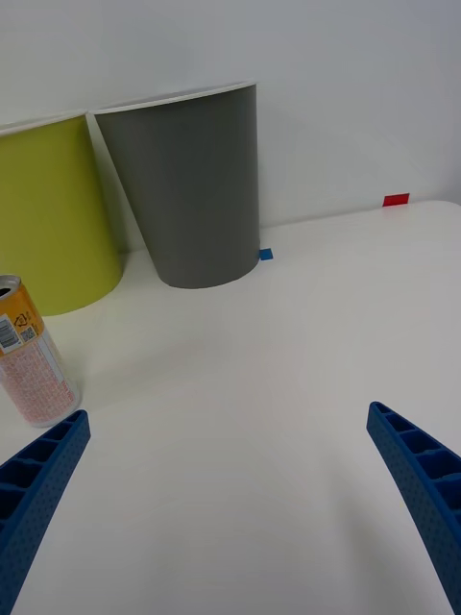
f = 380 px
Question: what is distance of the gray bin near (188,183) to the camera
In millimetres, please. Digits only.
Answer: 419

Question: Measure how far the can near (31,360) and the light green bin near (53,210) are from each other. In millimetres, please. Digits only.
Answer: 217

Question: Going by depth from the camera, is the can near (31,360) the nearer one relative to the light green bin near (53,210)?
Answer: Yes

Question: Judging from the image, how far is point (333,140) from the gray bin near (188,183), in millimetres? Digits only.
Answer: 293

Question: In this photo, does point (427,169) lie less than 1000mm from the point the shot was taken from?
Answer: Yes

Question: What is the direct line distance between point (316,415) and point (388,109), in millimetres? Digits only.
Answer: 498

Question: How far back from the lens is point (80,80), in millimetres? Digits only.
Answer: 515

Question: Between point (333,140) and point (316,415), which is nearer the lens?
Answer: point (316,415)

